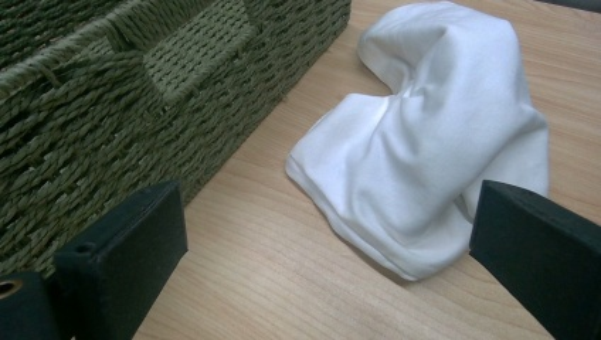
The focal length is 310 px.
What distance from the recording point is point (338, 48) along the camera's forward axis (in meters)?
0.303

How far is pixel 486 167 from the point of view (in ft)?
0.540

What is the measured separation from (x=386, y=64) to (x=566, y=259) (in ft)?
0.703

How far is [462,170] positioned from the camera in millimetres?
158

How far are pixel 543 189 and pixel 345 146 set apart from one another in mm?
115

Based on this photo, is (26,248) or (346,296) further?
(346,296)

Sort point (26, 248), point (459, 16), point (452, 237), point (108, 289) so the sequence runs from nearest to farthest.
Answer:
point (108, 289) < point (26, 248) < point (452, 237) < point (459, 16)

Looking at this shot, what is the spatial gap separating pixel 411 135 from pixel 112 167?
159 mm

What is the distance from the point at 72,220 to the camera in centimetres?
14.3

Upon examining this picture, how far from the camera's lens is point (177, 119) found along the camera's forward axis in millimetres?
177

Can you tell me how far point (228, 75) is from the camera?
0.199 metres

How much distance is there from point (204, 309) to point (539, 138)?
212mm

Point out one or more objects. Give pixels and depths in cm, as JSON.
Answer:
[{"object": "cloth", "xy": [427, 142], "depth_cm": 16.4}, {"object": "basket wall", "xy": [143, 85], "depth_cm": 14.8}]

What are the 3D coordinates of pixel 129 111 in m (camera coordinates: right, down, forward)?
(-0.082, -0.028, 0.148)

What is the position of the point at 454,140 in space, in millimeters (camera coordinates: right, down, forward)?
(80, -15, 158)

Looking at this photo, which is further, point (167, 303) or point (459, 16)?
point (459, 16)

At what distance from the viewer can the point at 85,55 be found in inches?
4.87

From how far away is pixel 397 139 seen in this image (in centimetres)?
18.2
